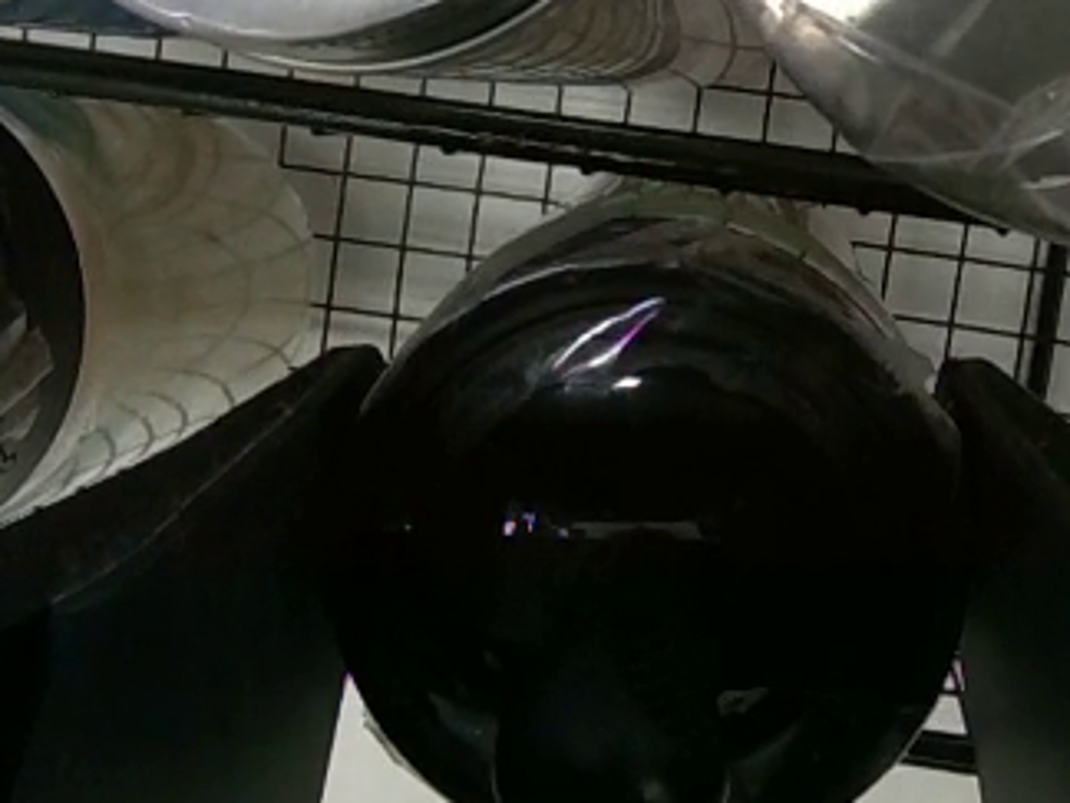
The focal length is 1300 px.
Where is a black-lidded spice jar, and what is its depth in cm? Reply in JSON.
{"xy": [648, 513], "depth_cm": 10.4}
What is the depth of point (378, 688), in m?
0.12
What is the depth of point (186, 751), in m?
0.09
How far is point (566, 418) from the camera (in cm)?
10.6
